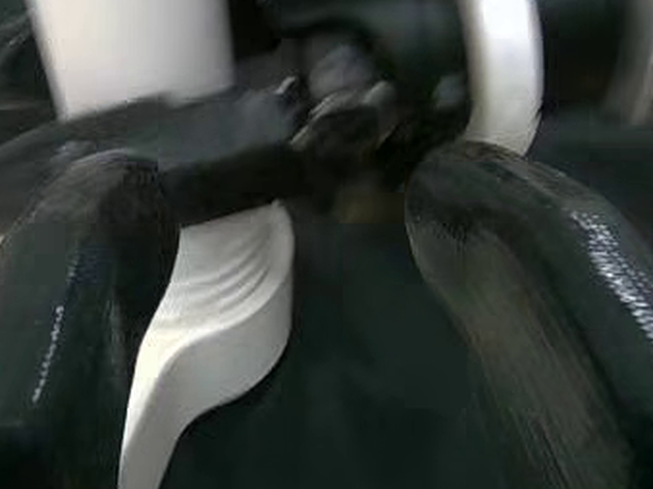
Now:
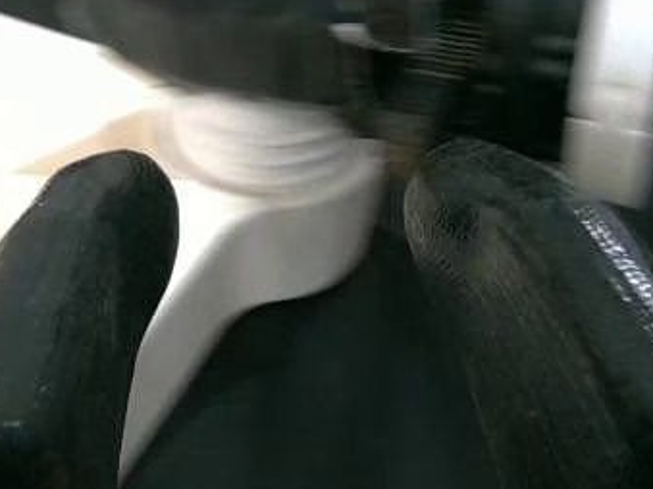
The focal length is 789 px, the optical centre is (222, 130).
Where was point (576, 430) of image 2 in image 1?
on the gripper
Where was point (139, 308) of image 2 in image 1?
on the gripper
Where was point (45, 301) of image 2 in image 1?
on the gripper
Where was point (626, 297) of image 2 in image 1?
on the gripper
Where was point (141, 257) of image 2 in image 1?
on the gripper
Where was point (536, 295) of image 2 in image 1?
on the gripper
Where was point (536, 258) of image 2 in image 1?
on the gripper
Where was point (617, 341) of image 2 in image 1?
on the gripper
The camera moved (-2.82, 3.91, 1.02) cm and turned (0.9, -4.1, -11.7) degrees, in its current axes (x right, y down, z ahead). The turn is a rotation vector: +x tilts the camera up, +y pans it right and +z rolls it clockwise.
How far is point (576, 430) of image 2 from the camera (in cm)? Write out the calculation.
In image 1: it moves with the camera, so can't triangulate
Depth by eye ≈ 6.2 cm
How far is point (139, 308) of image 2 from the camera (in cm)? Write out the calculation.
In image 1: it moves with the camera, so can't triangulate
Depth by eye ≈ 8.2 cm
